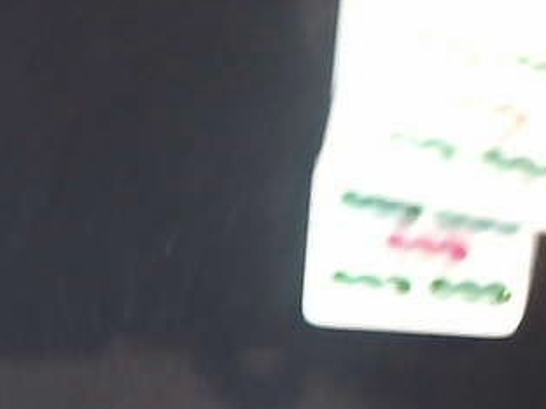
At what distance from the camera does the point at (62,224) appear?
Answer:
18.6cm
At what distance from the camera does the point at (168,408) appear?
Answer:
19.2cm
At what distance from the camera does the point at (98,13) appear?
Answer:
17.7cm
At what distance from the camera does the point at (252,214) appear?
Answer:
18.1cm
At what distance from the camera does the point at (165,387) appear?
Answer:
19.1cm
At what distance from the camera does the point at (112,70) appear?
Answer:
17.9cm
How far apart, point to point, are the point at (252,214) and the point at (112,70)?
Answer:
4.3cm
